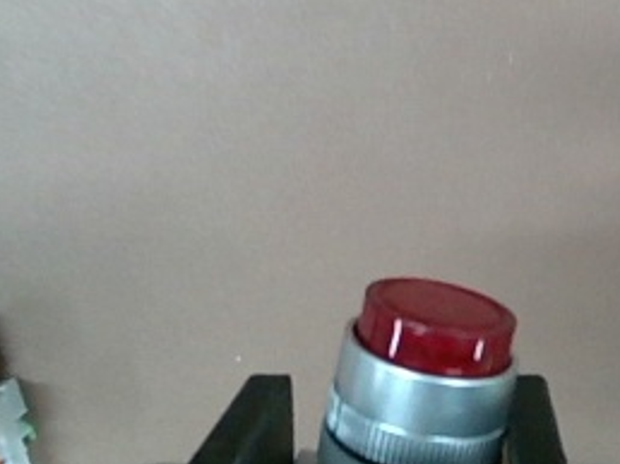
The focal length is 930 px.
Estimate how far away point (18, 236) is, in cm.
33.9
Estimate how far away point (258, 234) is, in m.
0.338
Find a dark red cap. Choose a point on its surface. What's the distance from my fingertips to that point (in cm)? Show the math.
Where the fingertips would meet: at (391, 458), depth ≈ 16.4 cm
Dark red cap: at (428, 325), depth ≈ 13.3 cm
Forward = object depth - fingertip depth = 13.3 - 16.4 = -3.1 cm
Right of the fingertips ≈ 0.7 cm
Down from the fingertips ≈ -3.1 cm
Distance = √(forward² + right² + down²) = √((-3.1)² + 0.7² + (-3.1)²) = 4.4 cm
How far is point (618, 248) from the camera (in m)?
0.337
